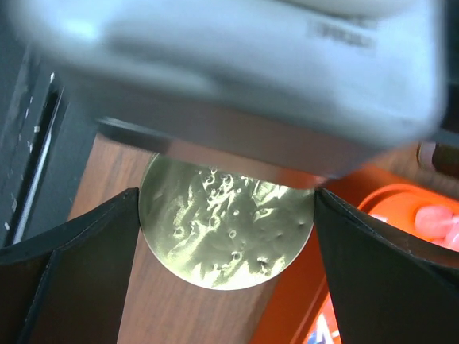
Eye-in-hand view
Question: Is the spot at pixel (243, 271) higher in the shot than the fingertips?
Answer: No.

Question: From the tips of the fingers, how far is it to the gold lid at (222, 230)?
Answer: 17 mm in a straight line.

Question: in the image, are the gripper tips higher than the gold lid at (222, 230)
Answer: Yes.

